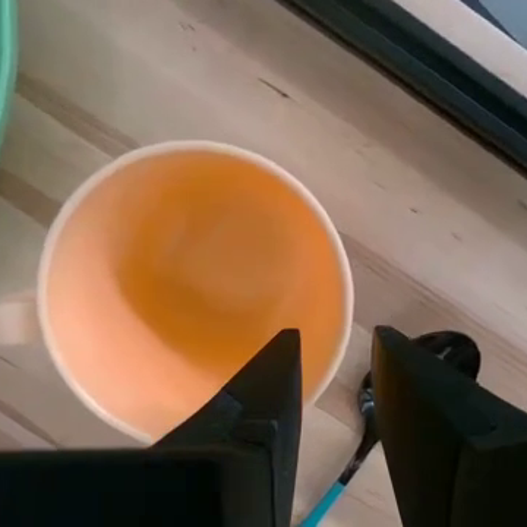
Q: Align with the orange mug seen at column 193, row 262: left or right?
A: left
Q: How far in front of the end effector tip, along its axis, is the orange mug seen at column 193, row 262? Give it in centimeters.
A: 8.3 cm
